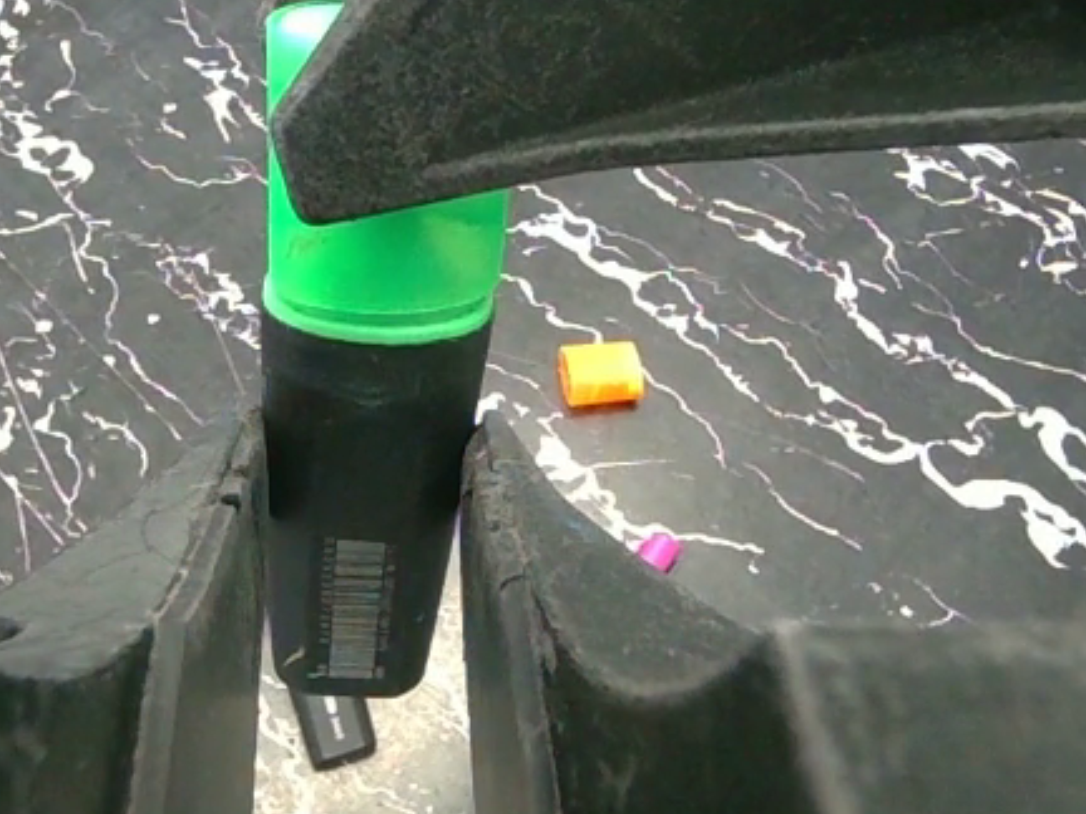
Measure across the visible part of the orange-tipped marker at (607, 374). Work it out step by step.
Physical size ≈ 3.5 cm
Edges: (558, 378), (641, 372)
Apparent size = √((641 - 558)² + (378 - 372)²) = 83 px
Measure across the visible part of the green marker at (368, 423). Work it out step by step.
Physical size ≈ 2.5 cm
Edges: (264, 420), (473, 428)
Apparent size = √((473 - 264)² + (428 - 420)²) = 209 px
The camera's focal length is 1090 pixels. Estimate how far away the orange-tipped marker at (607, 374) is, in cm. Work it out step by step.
Distance from the camera = focal length × physical size / apparent size = 1090 × 3.5 / 83 = 46.0 cm
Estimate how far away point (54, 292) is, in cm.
49.4
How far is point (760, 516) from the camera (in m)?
0.43
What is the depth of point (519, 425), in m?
0.46
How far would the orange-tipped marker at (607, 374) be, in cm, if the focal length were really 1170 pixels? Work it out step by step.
Distance from the camera = focal length × physical size / apparent size = 1170 × 3.5 / 83 = 49.3 cm
